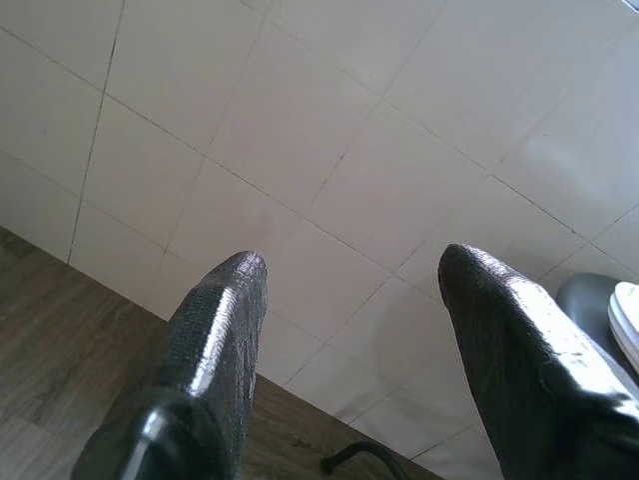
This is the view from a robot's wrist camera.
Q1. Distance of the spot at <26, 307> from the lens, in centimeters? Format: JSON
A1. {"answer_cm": 81}

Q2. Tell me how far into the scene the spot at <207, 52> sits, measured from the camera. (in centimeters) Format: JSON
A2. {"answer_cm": 59}

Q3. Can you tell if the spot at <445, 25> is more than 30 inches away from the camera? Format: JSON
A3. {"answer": false}

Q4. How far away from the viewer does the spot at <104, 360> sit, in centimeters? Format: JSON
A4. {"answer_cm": 81}

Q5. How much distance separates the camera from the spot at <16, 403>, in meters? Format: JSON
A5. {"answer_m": 0.69}

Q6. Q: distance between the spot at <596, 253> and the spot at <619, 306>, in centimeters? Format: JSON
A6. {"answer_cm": 24}

